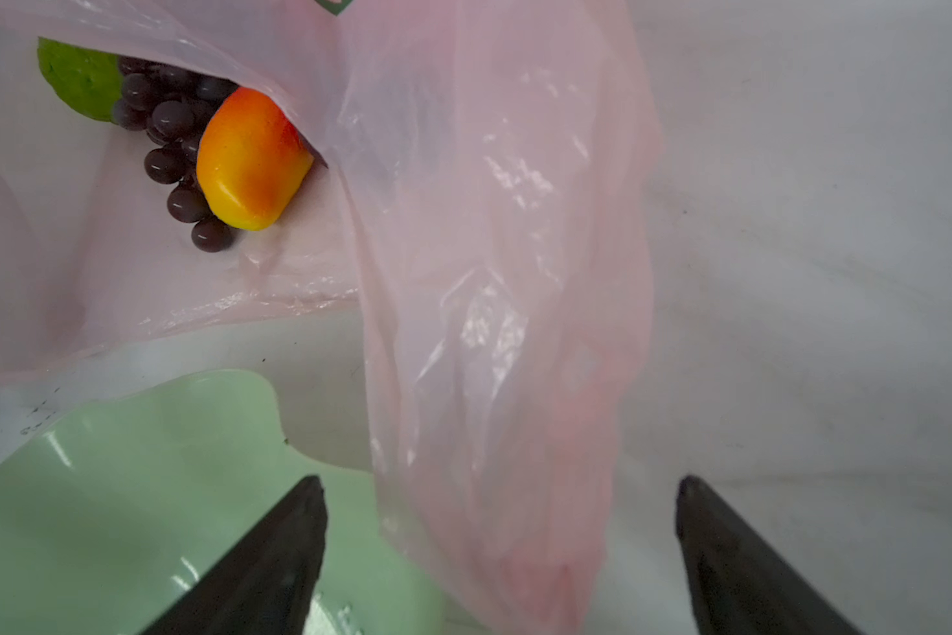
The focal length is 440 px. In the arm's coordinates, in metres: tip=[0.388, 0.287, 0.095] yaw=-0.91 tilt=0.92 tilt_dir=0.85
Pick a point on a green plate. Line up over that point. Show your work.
Green plate: pixel (92, 528)
Going straight down, the gripper lands at: (542, 484)
Error right in the picture ≈ -0.169 m
Error up in the picture ≈ -0.013 m
Picture right, in the arm's axes = (cos(yaw), sin(yaw)) = (cos(-0.91), sin(-0.91)) = (0.614, -0.790)
Picture up, in the arm's axes = (-sin(yaw), cos(yaw)) = (0.790, 0.614)
Move = error right × picture right + error up × picture up = -0.169 × (0.614, -0.790) + (-0.013) × (0.790, 0.614) = (-0.114, 0.126) m
Goal = tip + move = (0.388, 0.287) + (-0.114, 0.126) = (0.274, 0.413) m
Distance to move = √((-0.114)² + 0.126²) = 0.170 m
Lined up before moving (within 0.02 m)? 0.170 ≥ 0.02, so no
